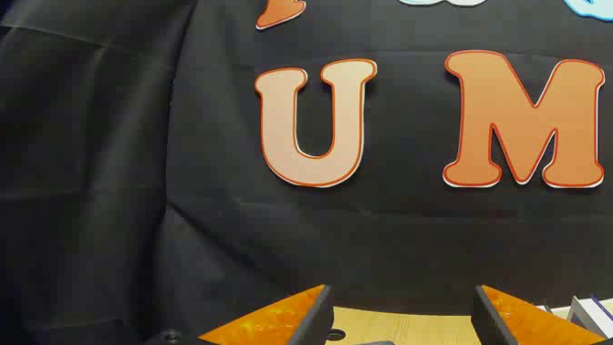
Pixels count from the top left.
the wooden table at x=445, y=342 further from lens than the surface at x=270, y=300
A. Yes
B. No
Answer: B
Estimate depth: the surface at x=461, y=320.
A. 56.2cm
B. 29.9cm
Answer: A
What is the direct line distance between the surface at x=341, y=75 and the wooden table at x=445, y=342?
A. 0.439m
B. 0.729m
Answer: B
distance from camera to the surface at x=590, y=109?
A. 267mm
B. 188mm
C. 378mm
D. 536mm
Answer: C
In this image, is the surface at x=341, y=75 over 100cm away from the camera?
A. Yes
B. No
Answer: B
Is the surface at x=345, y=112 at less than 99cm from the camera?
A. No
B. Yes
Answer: B
